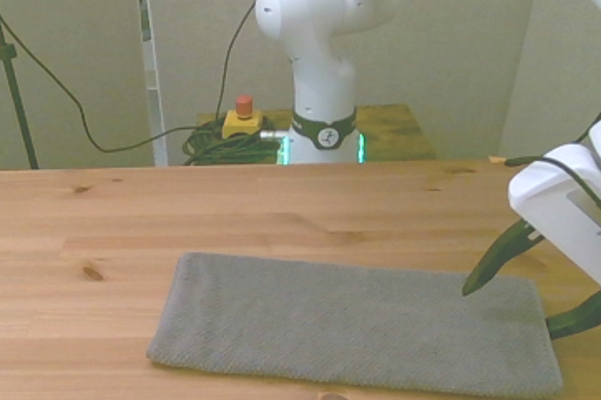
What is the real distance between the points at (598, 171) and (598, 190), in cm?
2.3
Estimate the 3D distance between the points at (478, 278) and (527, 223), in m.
0.071
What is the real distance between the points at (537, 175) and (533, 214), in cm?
3.7
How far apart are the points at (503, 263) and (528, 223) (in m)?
0.046
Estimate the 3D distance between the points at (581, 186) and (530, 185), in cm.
4.1
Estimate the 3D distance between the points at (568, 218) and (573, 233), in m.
0.016
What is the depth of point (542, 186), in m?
0.550
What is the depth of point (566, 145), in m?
0.559
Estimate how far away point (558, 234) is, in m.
0.571
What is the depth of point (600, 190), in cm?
54.2
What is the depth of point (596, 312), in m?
0.605
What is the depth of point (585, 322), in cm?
61.3
